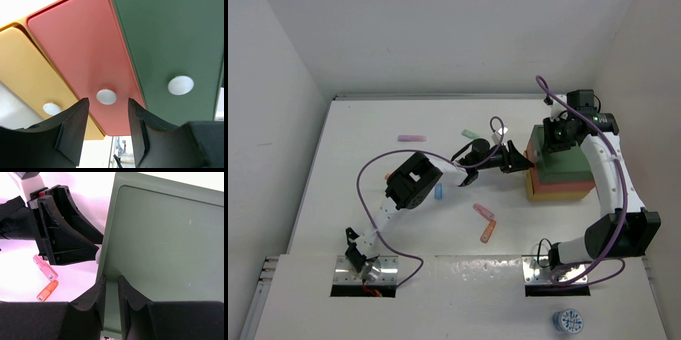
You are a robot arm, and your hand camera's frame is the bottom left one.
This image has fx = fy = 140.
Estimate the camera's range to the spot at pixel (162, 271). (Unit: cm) 14.6
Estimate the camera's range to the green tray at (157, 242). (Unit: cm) 13.7
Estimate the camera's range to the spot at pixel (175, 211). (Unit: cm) 12.8
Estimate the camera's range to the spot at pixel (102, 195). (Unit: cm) 32.7
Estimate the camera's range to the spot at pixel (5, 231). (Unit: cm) 20.5
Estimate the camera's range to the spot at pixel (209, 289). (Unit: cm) 15.2
